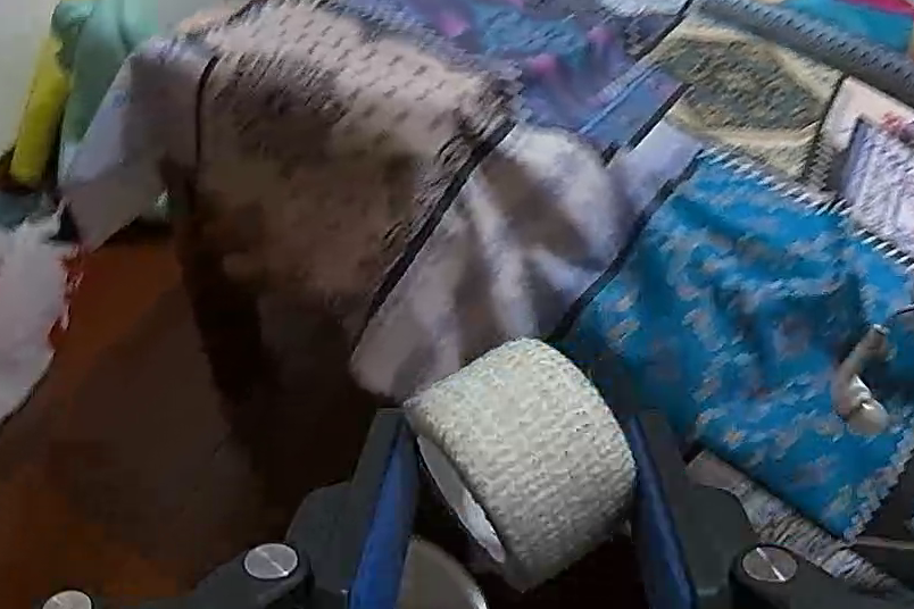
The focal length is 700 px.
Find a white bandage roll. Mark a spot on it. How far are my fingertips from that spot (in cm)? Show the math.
Where the fingertips would meet: at (522, 438), depth ≈ 13.1 cm
White bandage roll: at (524, 449), depth ≈ 9.5 cm
Forward = object depth − fingertip depth = 9.5 − 13.1 = -3.6 cm
Right of the fingertips ≈ 0.0 cm
Down from the fingertips ≈ -0.8 cm
Total distance = √(forward² + right² + down²) = √((-3.6)² + 0.0² + (-0.8)²) = 3.7 cm
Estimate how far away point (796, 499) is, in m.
0.413
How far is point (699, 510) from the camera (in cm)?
8.8
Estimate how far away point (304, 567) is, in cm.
7.4
